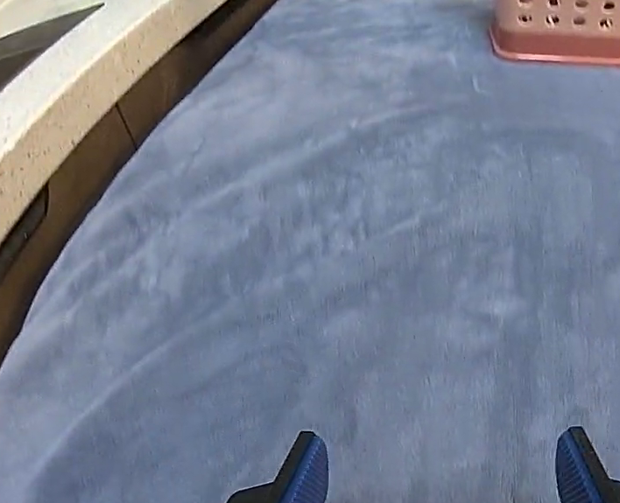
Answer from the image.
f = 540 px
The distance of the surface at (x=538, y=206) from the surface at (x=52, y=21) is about 21.9 inches.
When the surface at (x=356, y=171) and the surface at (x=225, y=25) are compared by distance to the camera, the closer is the surface at (x=356, y=171).
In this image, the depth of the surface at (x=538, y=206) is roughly 9.7 inches.
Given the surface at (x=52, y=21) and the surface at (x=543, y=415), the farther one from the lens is the surface at (x=52, y=21).
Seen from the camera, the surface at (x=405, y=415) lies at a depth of 7.6 inches.
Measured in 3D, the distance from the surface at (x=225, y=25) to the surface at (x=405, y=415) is 18.0 inches.
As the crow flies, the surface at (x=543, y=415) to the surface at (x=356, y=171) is 6.6 inches.
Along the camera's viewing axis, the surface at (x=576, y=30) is 12.5 inches out.
